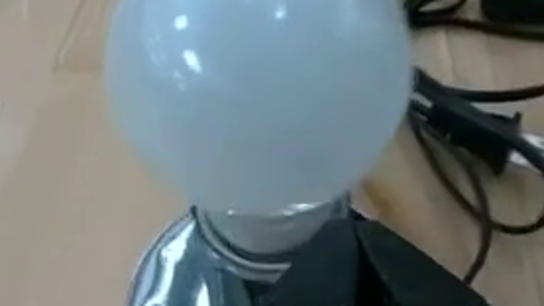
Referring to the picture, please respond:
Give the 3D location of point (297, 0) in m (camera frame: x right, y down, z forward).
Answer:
(0.004, -0.026, 0.106)

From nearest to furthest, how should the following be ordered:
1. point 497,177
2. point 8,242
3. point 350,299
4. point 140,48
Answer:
point 350,299 → point 140,48 → point 8,242 → point 497,177

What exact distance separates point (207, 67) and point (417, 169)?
178 millimetres

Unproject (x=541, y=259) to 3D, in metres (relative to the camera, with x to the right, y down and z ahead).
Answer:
(0.103, 0.041, 0.239)

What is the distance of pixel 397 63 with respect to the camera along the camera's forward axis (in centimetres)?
11.9

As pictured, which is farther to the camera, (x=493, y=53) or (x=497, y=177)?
(x=493, y=53)

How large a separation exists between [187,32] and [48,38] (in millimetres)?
231

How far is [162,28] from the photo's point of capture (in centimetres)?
10.5

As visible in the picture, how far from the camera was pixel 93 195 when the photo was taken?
0.834 ft

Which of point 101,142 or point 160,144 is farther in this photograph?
point 101,142

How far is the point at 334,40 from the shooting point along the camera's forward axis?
0.108 meters

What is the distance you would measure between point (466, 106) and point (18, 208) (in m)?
0.183

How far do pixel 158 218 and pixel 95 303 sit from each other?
0.039m

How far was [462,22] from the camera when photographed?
324mm

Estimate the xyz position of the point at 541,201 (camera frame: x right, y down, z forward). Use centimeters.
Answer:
(11.0, 2.0, 25.6)

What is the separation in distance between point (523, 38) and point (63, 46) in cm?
22.9

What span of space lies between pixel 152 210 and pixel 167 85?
0.152 meters

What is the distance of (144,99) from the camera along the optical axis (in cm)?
10.7

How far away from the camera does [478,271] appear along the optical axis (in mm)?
235

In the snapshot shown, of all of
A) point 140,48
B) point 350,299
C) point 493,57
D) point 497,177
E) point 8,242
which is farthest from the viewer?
point 493,57

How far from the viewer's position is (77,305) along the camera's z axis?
225mm

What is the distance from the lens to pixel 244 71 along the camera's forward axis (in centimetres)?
10.4

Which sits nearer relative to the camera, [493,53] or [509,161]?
[509,161]
